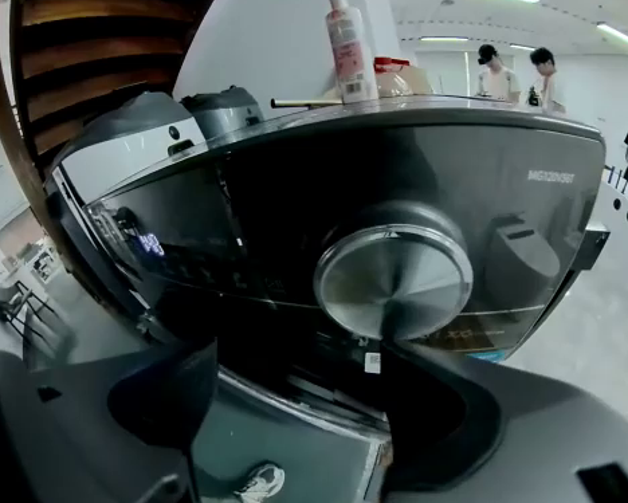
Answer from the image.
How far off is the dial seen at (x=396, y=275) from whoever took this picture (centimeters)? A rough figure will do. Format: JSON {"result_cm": 7}
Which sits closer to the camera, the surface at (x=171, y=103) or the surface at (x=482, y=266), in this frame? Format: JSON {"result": "surface at (x=482, y=266)"}
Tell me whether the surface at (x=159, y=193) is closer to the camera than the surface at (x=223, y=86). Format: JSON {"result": true}
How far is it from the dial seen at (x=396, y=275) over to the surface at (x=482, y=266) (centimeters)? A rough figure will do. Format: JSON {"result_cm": 4}
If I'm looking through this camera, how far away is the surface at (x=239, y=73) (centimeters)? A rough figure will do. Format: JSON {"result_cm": 112}
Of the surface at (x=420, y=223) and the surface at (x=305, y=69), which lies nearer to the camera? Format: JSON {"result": "surface at (x=420, y=223)"}
